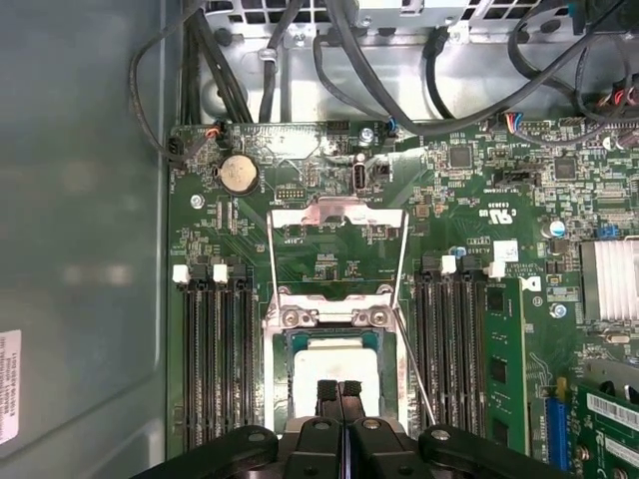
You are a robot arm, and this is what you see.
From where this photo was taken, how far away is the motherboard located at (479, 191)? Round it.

9 inches

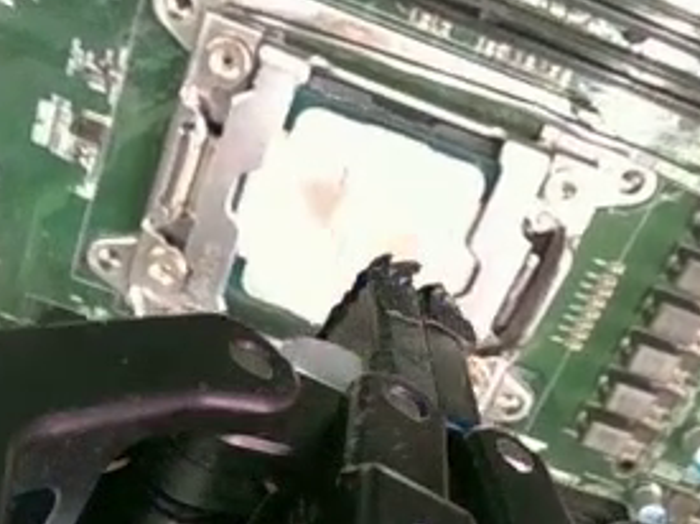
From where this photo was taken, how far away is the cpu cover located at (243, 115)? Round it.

8 inches

